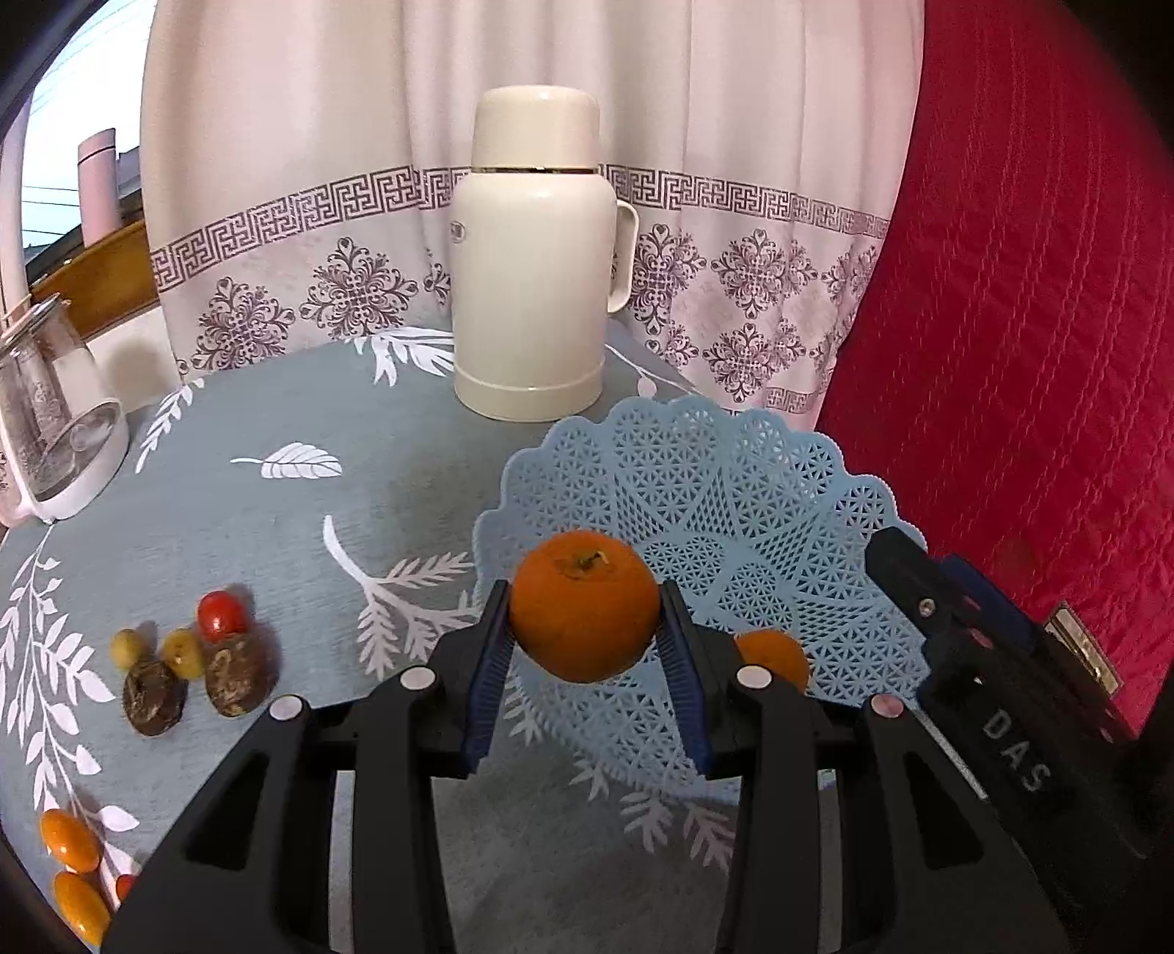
If the arm must grab whichever item is horizontally nearer the right edge of the image, which does it take, the worktop @ 293,529 or the orange @ 585,605? the orange
Does moving the worktop @ 293,529 leftward, as the camera sees it, eat into the gap between it and the orange @ 585,605? no
Does the orange @ 585,605 fail to be farther from the camera than the worktop @ 293,529? yes
If a photographer sorted just the orange @ 585,605 and the worktop @ 293,529 into near and far layers, would the worktop @ 293,529 go in the background or the foreground? the background
